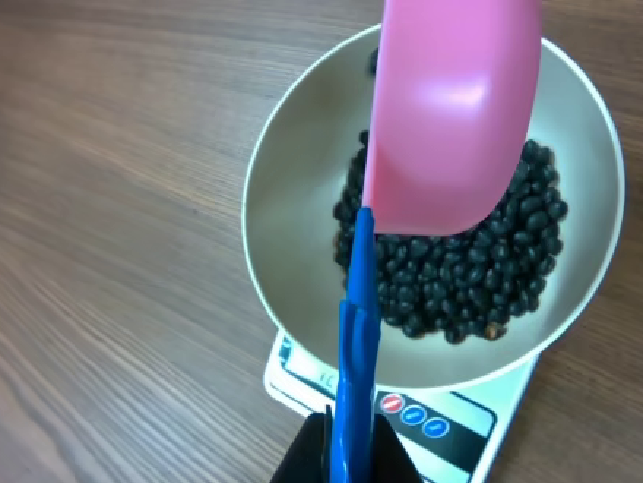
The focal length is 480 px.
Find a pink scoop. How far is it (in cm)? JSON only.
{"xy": [461, 46], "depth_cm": 10.8}
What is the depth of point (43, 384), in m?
0.43
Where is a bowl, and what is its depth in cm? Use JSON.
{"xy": [307, 145], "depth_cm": 25.6}
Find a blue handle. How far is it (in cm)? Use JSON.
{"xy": [360, 309], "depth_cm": 8.4}
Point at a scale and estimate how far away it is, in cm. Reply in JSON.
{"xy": [450, 425], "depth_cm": 26.6}
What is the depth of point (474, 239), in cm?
23.6
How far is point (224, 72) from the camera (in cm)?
38.9
